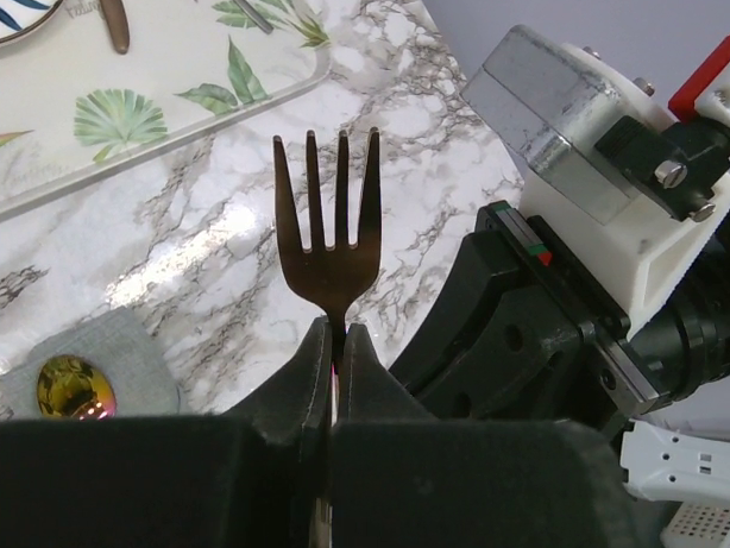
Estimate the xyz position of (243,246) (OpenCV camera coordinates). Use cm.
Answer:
(-11.1, -2.5, 42.5)

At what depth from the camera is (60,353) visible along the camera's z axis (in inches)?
12.13

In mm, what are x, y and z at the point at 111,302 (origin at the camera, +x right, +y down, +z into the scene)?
(-197, 22, 359)

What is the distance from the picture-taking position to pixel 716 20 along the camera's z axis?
468 millimetres

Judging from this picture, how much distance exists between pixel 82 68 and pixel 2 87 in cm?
5.7

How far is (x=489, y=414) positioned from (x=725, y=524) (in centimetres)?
75.2

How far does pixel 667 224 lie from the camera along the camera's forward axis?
0.374ft

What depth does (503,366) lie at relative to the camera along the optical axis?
0.447 feet

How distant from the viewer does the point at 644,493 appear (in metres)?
0.411

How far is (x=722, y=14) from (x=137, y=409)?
2.123 feet

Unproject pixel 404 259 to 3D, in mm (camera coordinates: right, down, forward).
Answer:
(45, -16, 527)

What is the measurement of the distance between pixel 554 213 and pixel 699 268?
67mm

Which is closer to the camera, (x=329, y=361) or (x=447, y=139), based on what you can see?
(x=329, y=361)

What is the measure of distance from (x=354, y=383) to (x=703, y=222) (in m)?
0.092

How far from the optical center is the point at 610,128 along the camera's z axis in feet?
0.322

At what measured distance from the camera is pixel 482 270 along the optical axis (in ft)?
0.474

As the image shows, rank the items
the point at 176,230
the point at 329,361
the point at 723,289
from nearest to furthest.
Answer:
the point at 329,361
the point at 723,289
the point at 176,230

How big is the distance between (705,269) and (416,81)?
1.602 feet

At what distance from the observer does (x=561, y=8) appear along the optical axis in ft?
1.799

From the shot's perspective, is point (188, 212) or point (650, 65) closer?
point (188, 212)

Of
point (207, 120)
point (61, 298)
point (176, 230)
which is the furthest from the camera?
point (207, 120)

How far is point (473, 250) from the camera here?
14.9 cm

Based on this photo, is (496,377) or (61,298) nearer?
(496,377)
